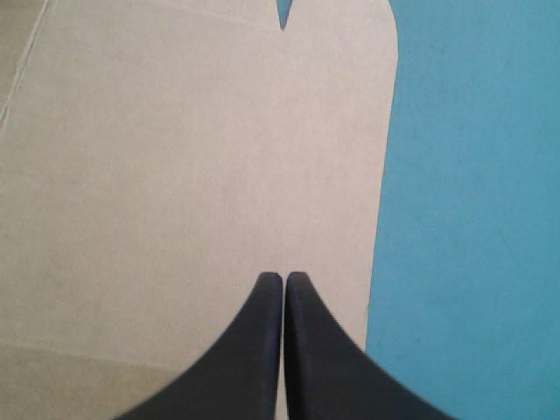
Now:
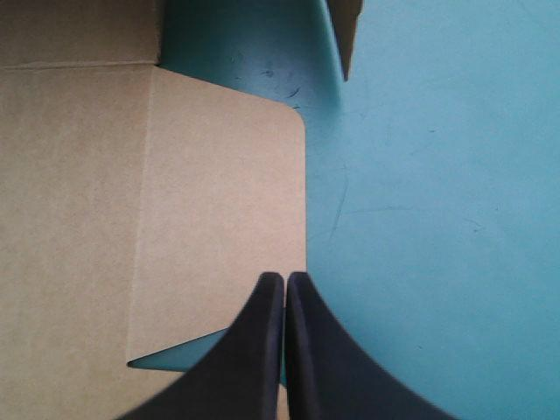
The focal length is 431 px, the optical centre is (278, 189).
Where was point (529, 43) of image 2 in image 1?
[503, 280]
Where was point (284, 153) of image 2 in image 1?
hidden
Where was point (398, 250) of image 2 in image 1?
out of view
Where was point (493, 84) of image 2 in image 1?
[469, 312]
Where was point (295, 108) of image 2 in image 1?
hidden
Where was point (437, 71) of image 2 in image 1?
[428, 291]
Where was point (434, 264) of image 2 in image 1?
out of view
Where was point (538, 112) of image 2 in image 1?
[500, 345]
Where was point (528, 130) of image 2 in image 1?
[490, 360]
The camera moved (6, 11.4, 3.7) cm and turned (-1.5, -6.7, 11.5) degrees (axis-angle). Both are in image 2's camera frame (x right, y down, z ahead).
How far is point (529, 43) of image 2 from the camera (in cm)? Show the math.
Same point in image 1: (503, 280)
Lens distortion: small
With the camera's turn undone = (503, 280) rotated by (1.5, 6.7, -11.5) degrees = (584, 220)
Parallax in y = 220 - 43 = 177 px
Pixels from centre = 220 - 189 = 31 px
Depth = (focal length × move down - pixels from centre × move ahead) / parallax = (431 × 11.4 - 31 × 3.7) / 177 = (4913.4 - 114.7) / 177 = 4798.7 / 177 = 27.1 cm
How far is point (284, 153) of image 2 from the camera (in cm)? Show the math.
Same point in image 1: hidden, so can't triangulate
Depth by eye ≈ 25.9 cm
